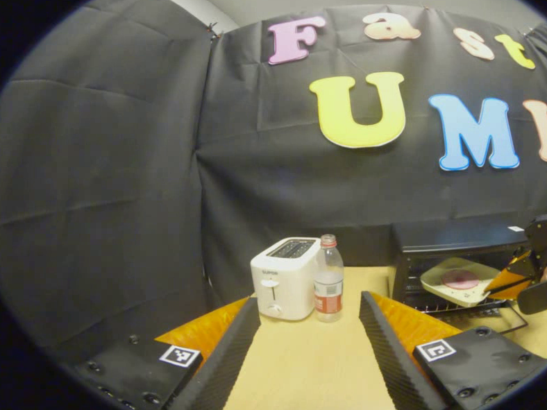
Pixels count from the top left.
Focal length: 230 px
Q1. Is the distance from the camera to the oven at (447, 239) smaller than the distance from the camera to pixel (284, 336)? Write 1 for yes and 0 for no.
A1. 1

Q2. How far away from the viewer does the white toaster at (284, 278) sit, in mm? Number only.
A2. 434

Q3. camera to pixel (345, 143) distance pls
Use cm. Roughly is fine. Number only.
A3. 71

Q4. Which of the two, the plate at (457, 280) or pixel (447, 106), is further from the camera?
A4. pixel (447, 106)

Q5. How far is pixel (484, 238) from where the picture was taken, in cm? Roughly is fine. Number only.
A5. 30

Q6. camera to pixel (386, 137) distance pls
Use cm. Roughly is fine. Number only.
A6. 65

